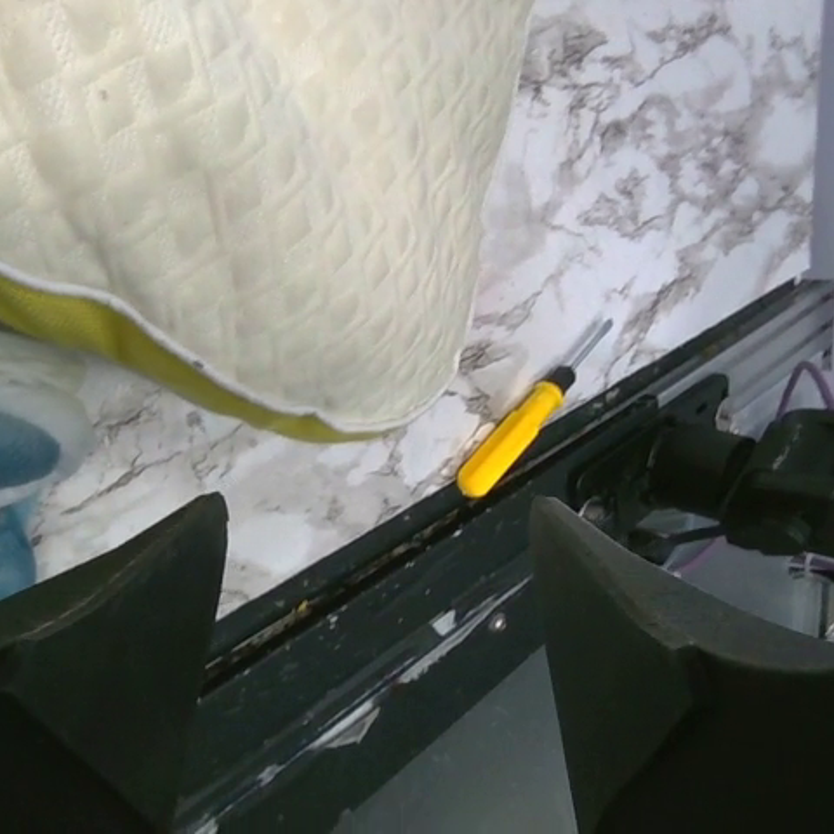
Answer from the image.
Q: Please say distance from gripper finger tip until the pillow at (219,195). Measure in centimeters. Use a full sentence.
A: From the fingertips, the distance to the pillow at (219,195) comes to 8.1 cm.
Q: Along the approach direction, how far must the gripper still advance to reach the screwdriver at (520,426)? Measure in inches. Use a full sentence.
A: Along the tool axis, the screwdriver at (520,426) sits beyond the tool tip by 6.5 in.
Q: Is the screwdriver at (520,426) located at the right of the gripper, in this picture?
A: Yes
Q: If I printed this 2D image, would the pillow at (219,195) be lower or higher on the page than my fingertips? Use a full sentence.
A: The pillow at (219,195) is higher in the 2D image.
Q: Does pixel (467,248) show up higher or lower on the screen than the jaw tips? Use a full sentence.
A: Pixel (467,248) is higher in the photo.
